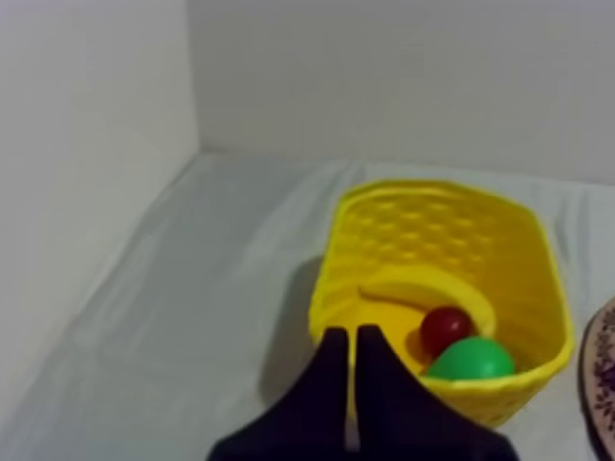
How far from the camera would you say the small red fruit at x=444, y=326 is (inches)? 14.8in
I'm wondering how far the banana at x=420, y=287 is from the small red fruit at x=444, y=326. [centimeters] 7.8cm
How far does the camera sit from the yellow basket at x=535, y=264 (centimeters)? 36.7cm
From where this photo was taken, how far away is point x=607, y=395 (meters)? 0.332m
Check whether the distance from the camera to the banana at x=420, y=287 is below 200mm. No
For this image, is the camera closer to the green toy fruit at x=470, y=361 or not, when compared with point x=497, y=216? Yes
